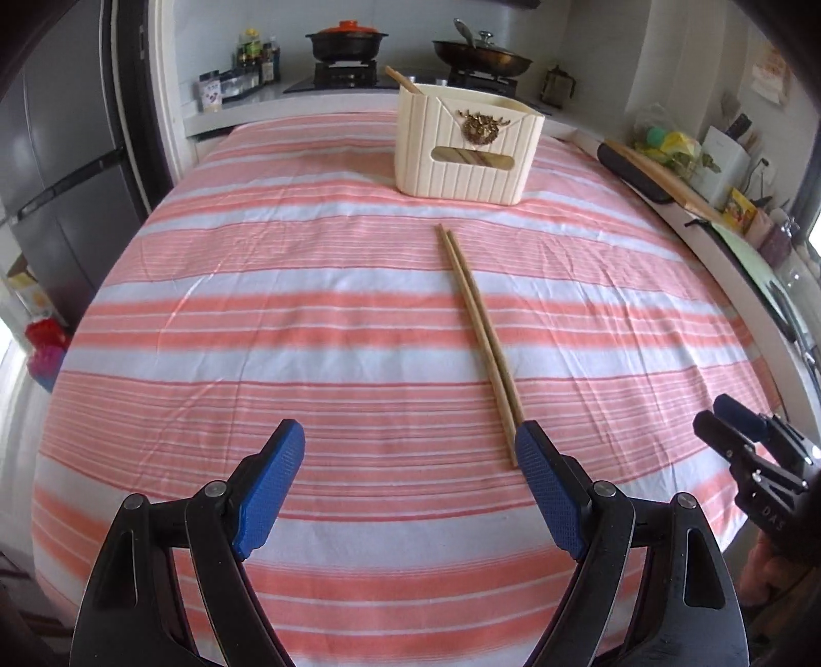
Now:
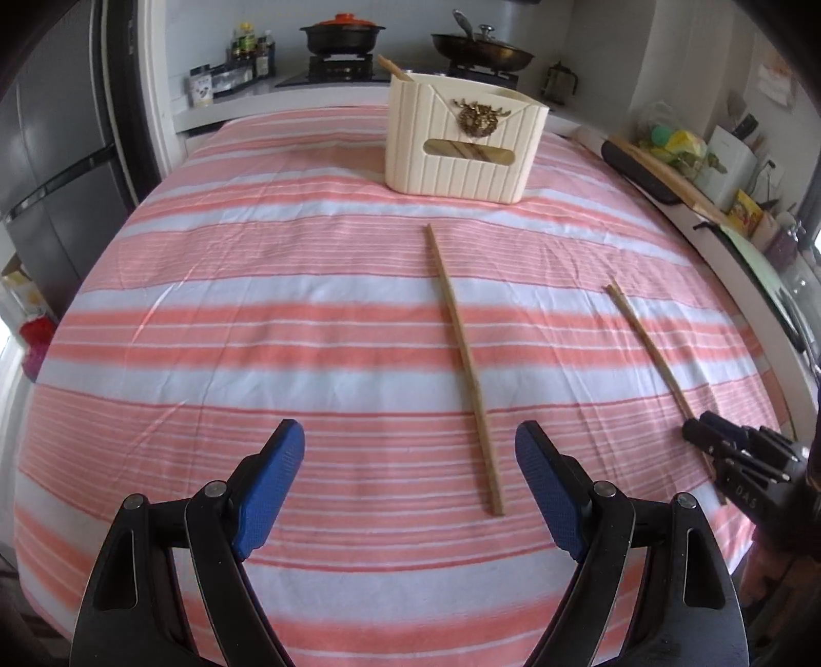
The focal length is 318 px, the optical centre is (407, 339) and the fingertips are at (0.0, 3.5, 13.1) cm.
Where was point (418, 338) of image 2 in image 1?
[432, 321]
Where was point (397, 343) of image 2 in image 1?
[414, 325]
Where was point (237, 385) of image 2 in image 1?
[272, 362]
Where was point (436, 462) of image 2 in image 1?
[453, 424]
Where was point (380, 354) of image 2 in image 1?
[400, 335]
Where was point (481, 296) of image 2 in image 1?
[485, 286]
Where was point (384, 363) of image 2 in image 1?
[403, 342]
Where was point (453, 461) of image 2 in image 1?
[468, 423]
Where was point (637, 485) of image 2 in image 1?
[630, 450]
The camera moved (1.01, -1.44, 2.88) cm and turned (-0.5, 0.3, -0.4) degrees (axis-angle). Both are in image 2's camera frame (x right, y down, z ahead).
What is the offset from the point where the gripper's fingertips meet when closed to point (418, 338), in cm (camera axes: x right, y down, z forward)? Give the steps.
In image 1: (432, 321)
Lens distortion: small
Without the rotation = (432, 321) rotated by (0.5, -0.3, 0.4) degrees = (430, 318)
Parallax in y = 318 - 338 = -20 px
Pixels from centre = 318 - 339 = -21 px
Depth = (focal length · move down - pixels from centre · move ahead) / parallax = (318 · (-1.44) - (-21) · 2.88) / (-20) = (-457.92 - (-60.48)) / (-20) = -397.44 / (-20) = 19.9 cm
Right of the camera = (x - centre x) · depth / focal length = (418 - 407) · 19.9 / 318 = 0.7 cm
Down from the camera = (y - centre y) · depth / focal length = (338 - 339) · 19.9 / 318 = -0.1 cm
Offset = (right, down, depth) - fingertips = (0.7, -0.1, 19.9) - (0.0, 3.5, 13.1) = (0.7, -3.6, 6.8) cm
Would closing now pinch that exact spot? no
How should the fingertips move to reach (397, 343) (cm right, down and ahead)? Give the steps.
In image 1: (414, 325)
Lens distortion: small
Without the rotation = (414, 325) rotated by (0.5, -0.3, 0.4) degrees = (412, 322)
Parallax in y = 322 - 343 = -21 px
Pixels from centre = 322 - 339 = -17 px
Depth = (focal length · move down - pixels from centre · move ahead) / parallax = (318 · (-1.44) - (-17) · 2.88) / (-21) = (-457.92 - (-48.96)) / (-21) = -408.96 / (-21) = 19.5 cm
Right of the camera = (x - centre x) · depth / focal length = (397 - 407) · 19.5 / 318 = -0.6 cm
Down from the camera = (y - centre y) · depth / focal length = (343 - 339) · 19.5 / 318 = 0.2 cm
Offset = (right, down, depth) - fingertips = (-0.6, 0.2, 19.5) - (0.0, 3.5, 13.1) = (-0.6, -3.3, 6.4) cm
Would closing now pinch that exact spot? no
